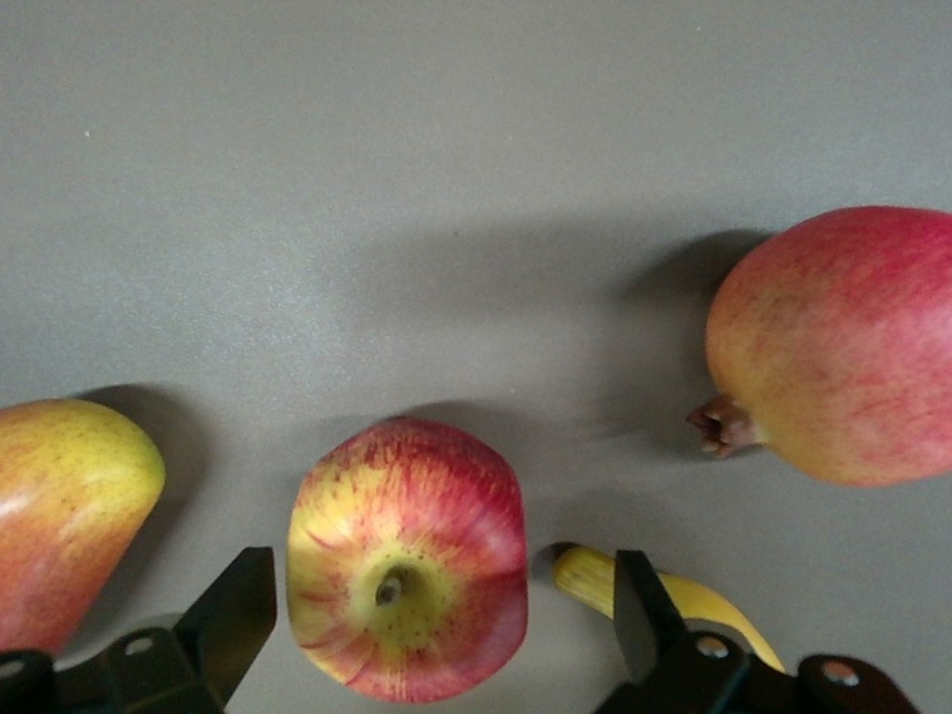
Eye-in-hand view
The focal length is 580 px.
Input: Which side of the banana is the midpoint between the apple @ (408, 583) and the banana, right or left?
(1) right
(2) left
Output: 2
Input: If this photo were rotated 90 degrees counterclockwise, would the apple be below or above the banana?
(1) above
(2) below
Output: 2
